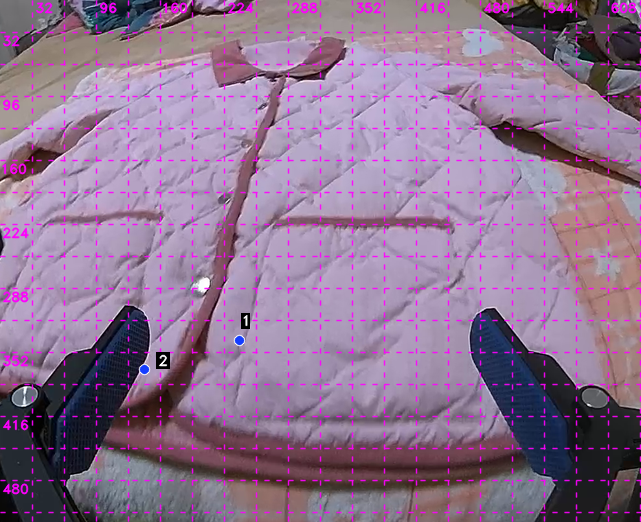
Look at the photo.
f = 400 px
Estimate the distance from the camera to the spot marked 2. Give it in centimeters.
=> 24.7 centimetres
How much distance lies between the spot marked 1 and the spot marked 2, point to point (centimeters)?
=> 7.1 centimetres
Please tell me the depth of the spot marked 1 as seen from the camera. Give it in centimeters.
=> 25.1 centimetres
